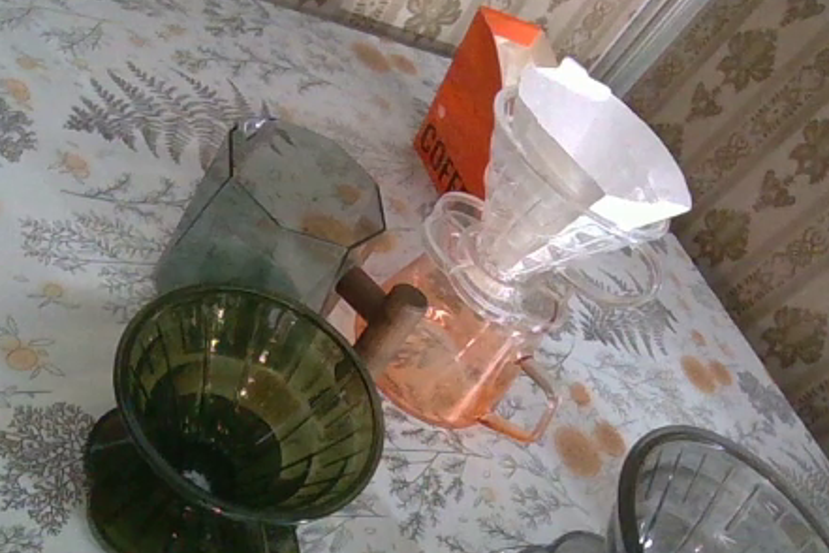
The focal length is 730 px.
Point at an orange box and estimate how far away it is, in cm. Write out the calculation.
Position in the image: (502, 44)
Endpoints: (437, 188), (524, 24)
Apparent span = sqrt((524 - 437)**2 + (188 - 24)**2) = 186 px
Physical span ~ 13.6 cm
Distance = focal length * physical span / apparent span = 730 * 13.6 / 186 = 53.4 cm
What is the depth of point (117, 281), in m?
0.371
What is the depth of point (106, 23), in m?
0.487
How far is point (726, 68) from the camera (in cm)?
82.8
